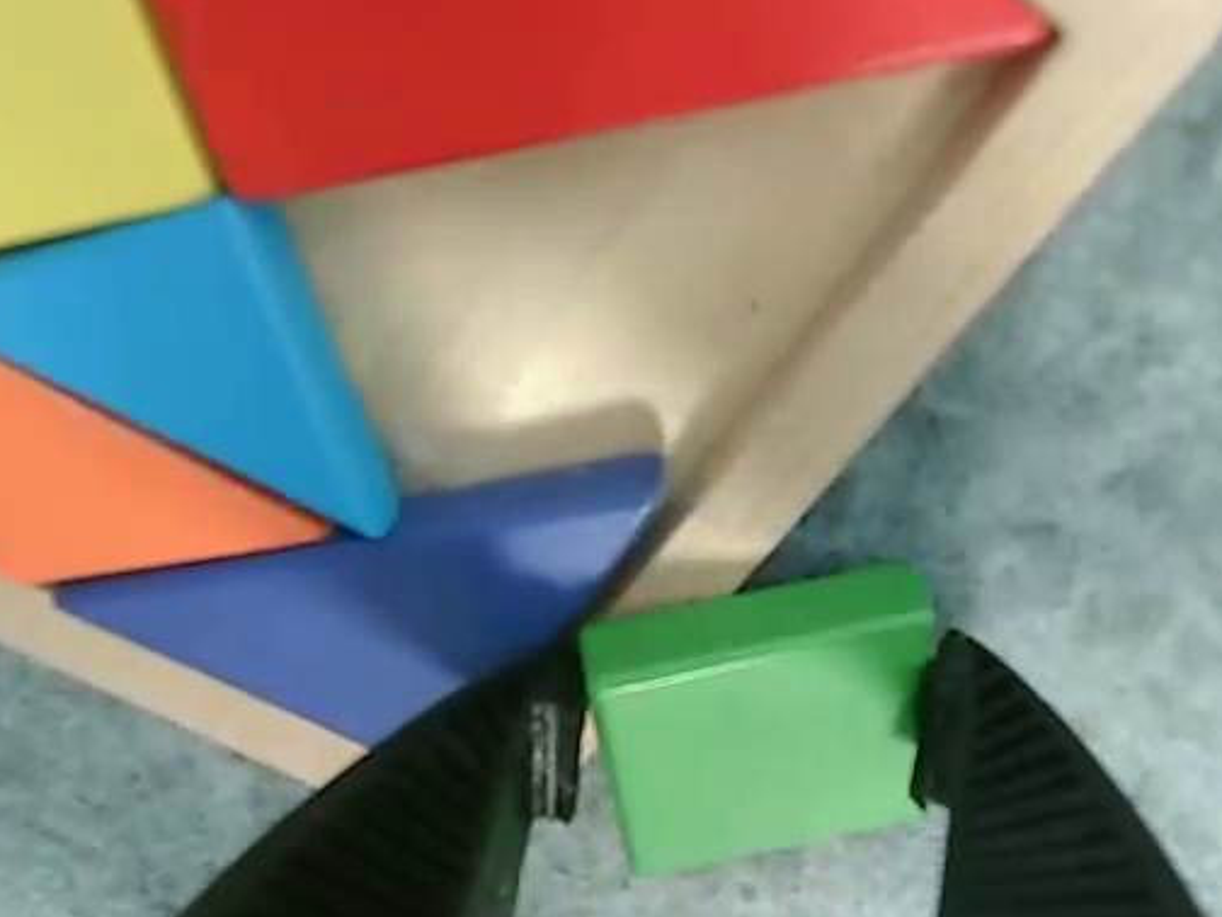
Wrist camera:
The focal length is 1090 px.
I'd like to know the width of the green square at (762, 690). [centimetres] 3 centimetres
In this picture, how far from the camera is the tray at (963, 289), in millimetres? 93 millimetres
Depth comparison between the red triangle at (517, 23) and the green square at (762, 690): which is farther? the green square
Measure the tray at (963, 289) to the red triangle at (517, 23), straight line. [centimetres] 4 centimetres
